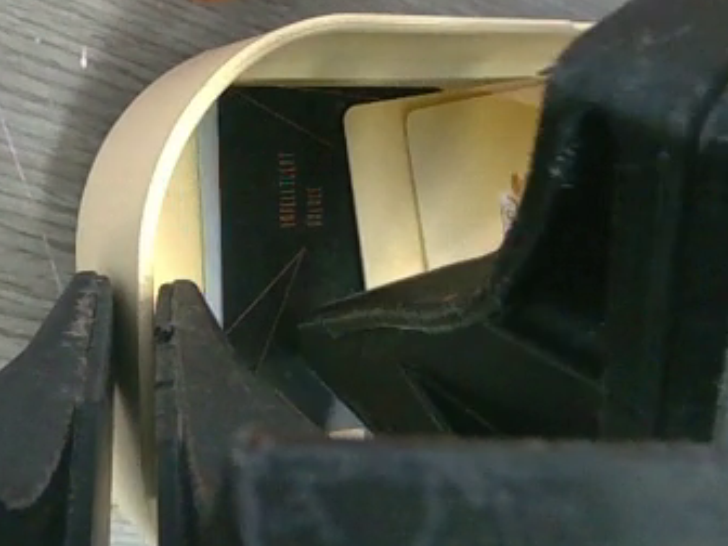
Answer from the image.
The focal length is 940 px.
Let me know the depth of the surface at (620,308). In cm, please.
8.4 cm
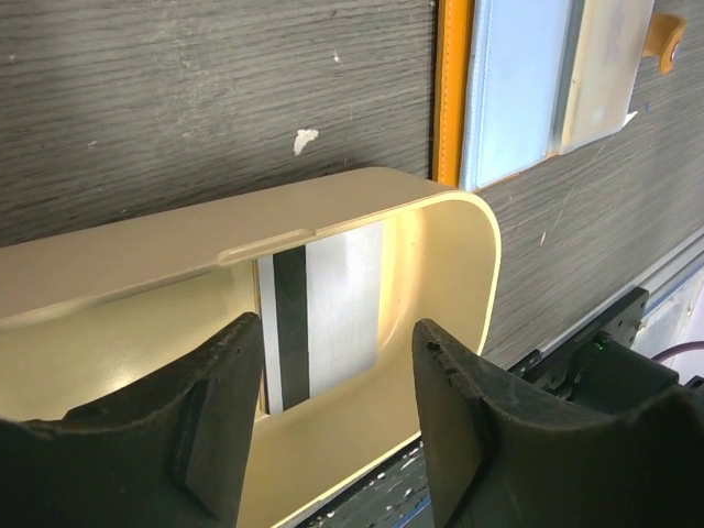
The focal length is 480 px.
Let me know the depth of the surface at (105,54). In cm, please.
11.1 cm
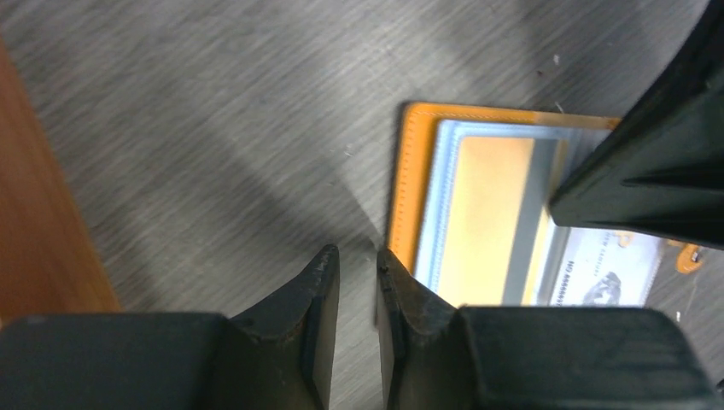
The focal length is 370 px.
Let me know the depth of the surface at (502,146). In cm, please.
15.1 cm
